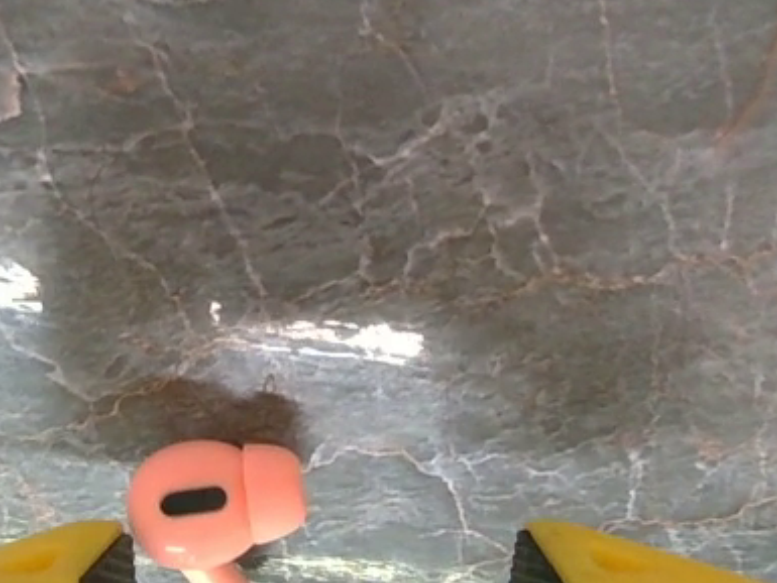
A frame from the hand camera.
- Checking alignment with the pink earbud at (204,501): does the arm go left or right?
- From what I can see, left.
